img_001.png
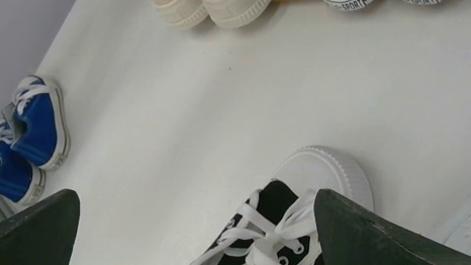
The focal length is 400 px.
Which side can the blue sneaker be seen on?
left
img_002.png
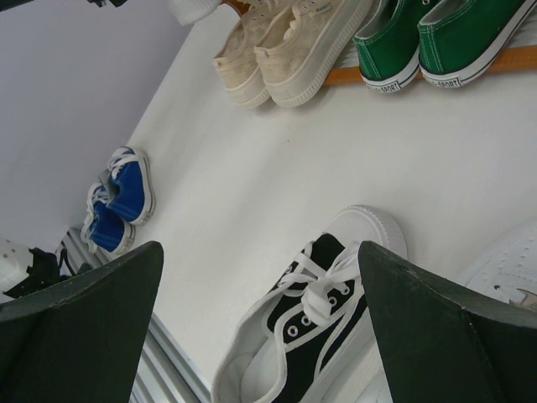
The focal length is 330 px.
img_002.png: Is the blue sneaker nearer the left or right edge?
left
